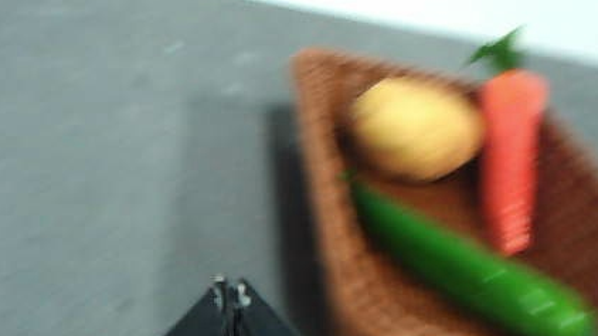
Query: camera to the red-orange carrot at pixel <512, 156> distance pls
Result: 412 mm
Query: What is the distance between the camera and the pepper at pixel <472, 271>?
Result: 317 mm
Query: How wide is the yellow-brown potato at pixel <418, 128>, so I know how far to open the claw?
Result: 89 mm
